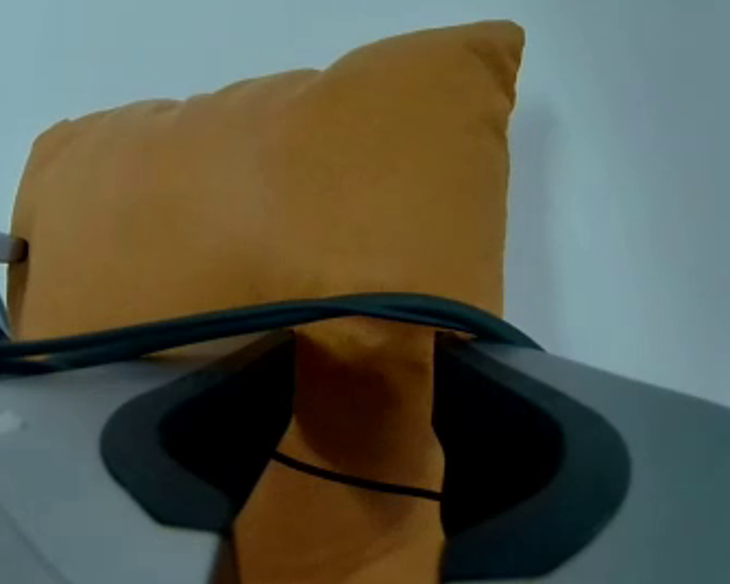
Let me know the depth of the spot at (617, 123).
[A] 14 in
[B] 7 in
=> B
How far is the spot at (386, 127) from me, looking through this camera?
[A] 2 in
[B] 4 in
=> B
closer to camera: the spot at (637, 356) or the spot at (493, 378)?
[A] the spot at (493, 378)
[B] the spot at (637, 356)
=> A
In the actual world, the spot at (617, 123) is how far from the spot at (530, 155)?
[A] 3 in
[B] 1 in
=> A
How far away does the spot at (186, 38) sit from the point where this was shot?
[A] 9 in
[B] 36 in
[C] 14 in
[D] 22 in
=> A
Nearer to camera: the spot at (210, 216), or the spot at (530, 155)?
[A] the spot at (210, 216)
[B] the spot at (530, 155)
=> A
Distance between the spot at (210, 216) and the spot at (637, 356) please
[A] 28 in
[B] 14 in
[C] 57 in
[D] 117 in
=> B
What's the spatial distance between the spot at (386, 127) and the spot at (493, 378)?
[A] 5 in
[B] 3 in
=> B
